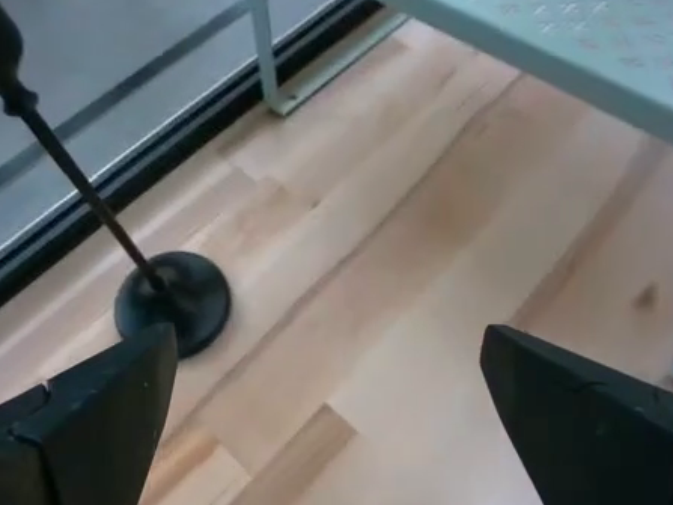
Compute the depth of the spot at column 478, row 437 in camera coordinates. (in cm) -> 24.8 cm.
the depth at the spot at column 490, row 264? (in cm) -> 29.4 cm.
Distance of the spot at column 234, row 440 from the lens? (in cm) -> 24.5 cm.
What is the depth value of the spot at column 118, row 18? (in cm) -> 171.3 cm.
Assess if the spot at column 423, row 437 is at a larger distance from the camera than the spot at column 137, row 377. Return a boolean. -> True
What distance separates the spot at column 110, row 91 from the camera? (in cm) -> 152.7 cm.
How far apart are the spot at column 118, row 18 and the spot at column 490, row 264 in real space, point to point? (in cm) -> 188.5 cm.
Find the real distance, not the image one, between the spot at column 234, row 440 and the spot at column 478, row 437. (in cm) -> 12.2 cm.
